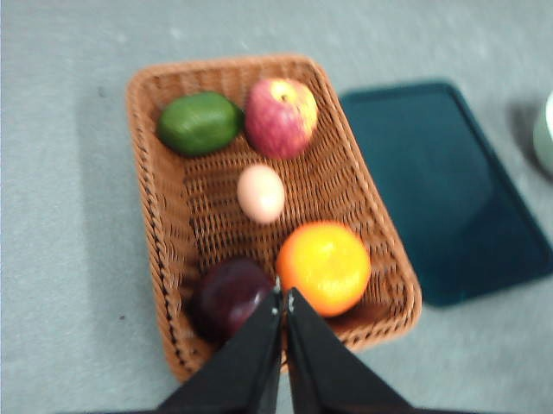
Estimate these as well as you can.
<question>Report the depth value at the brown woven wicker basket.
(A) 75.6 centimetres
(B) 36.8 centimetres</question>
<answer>B</answer>
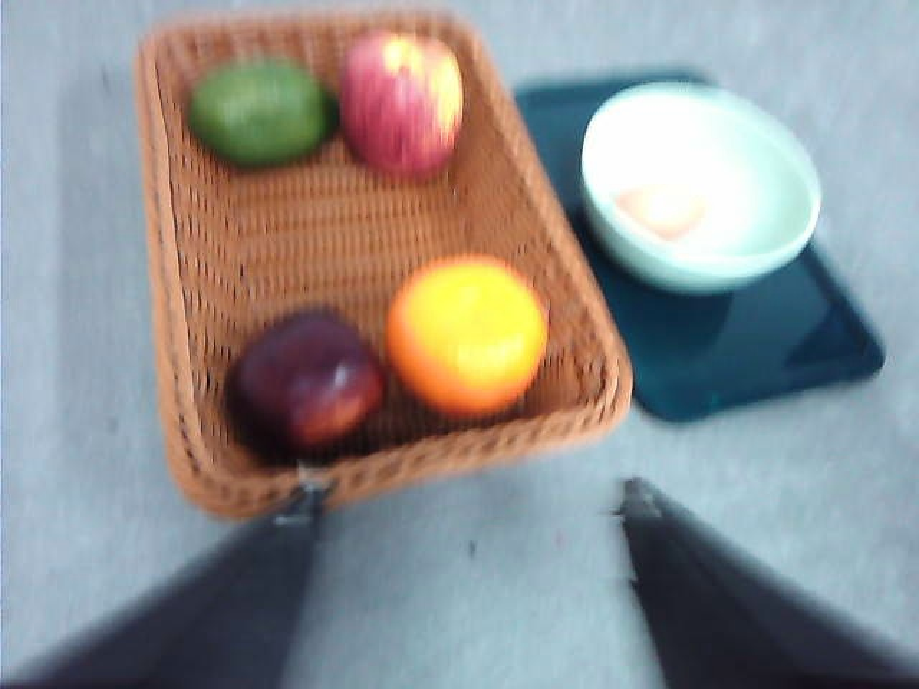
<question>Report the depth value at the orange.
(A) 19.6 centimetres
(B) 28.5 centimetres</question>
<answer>B</answer>
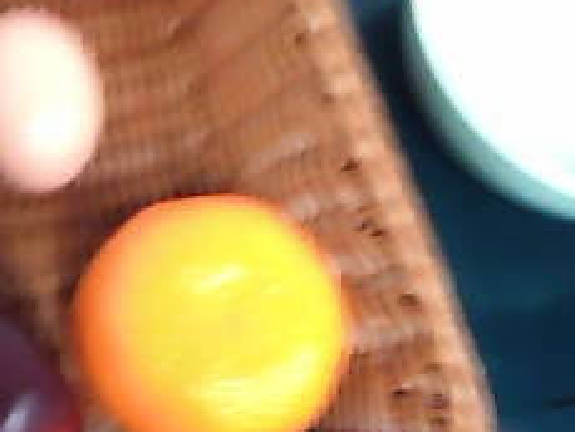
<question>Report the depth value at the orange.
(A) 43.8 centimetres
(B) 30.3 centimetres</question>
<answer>B</answer>
